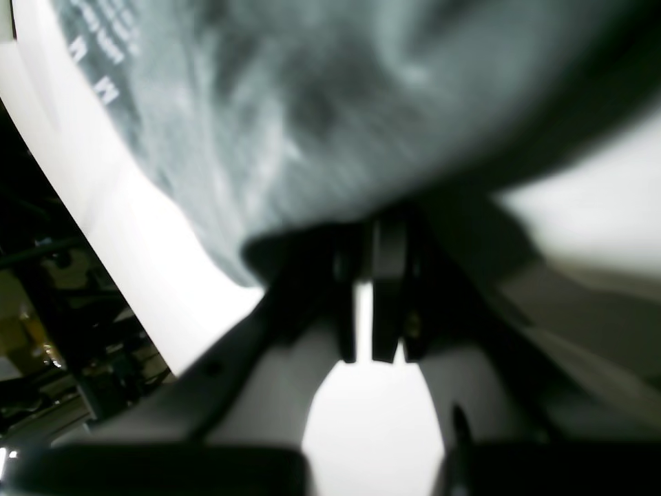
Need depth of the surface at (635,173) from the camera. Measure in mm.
59 mm
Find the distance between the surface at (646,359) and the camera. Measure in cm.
6.9 cm
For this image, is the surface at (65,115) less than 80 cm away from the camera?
Yes
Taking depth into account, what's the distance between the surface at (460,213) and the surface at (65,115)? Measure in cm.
36.7 cm
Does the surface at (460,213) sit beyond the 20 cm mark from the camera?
No
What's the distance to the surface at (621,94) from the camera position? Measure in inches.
2.2 in
